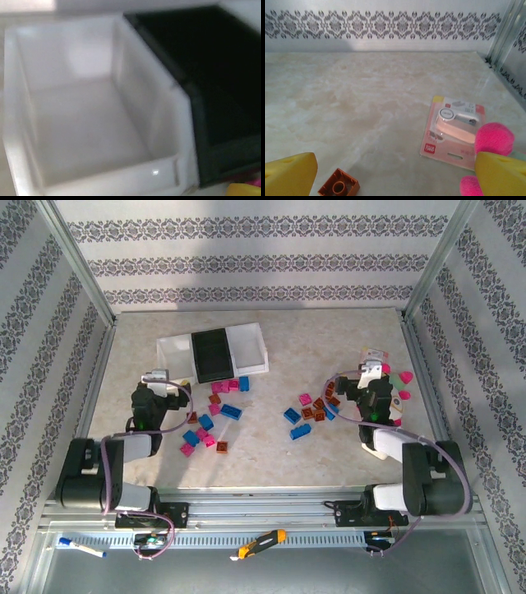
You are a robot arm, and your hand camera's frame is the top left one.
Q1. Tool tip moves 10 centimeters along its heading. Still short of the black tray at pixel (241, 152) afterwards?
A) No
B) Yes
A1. A

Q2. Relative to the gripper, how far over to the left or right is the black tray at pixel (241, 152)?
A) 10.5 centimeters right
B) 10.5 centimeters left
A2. A

